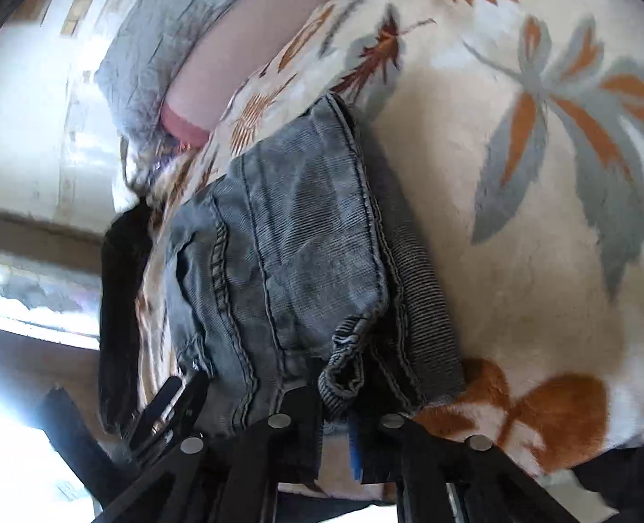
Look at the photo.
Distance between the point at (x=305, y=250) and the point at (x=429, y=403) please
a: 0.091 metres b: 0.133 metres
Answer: a
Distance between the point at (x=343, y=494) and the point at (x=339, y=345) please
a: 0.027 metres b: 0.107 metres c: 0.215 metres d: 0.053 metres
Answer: b
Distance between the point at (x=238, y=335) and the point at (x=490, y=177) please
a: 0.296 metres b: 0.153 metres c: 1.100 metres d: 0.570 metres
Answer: b
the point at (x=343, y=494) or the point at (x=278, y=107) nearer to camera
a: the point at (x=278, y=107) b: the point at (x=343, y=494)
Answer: b
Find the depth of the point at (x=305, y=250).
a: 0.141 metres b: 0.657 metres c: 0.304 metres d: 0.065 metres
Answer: a
